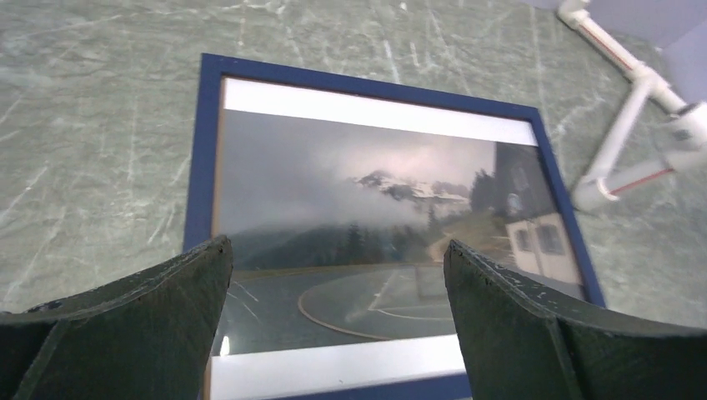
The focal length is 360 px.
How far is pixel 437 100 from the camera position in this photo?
17.87 inches

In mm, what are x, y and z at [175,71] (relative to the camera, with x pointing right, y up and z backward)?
(-178, 132, -360)

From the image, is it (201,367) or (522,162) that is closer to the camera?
(201,367)

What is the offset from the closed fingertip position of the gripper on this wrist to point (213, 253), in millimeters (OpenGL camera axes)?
(-44, -1, 21)

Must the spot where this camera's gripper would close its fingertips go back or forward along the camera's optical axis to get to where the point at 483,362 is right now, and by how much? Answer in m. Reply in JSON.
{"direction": "back", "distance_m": 0.045}

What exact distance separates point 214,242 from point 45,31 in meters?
0.35

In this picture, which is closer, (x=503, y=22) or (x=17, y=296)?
(x=17, y=296)

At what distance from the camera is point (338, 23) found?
0.46 meters

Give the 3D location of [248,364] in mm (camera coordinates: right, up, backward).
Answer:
(-81, -126, -277)

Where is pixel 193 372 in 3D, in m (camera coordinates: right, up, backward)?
(-0.051, -0.054, -0.113)

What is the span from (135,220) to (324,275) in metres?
0.17

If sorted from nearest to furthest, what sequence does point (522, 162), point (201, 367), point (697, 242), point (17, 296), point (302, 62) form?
point (201, 367) → point (17, 296) → point (302, 62) → point (522, 162) → point (697, 242)

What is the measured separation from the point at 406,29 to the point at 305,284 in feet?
1.26

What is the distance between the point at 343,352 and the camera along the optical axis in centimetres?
30.3

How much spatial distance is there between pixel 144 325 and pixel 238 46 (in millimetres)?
379

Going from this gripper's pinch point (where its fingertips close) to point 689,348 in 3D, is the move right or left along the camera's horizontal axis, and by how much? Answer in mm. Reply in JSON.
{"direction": "right", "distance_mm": 48}

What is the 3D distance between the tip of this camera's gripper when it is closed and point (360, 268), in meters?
0.20

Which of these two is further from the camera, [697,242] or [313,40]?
[697,242]

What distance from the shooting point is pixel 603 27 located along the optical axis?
2.343ft

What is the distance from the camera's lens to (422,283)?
1.166ft

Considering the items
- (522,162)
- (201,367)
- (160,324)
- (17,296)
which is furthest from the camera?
(522,162)

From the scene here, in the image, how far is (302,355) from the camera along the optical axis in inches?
11.49

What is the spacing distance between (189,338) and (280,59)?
36.4cm

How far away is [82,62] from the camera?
0.33 m

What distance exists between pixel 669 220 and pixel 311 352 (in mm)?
567

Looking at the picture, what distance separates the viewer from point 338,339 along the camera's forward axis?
0.31m

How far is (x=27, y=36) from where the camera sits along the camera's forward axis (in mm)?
325
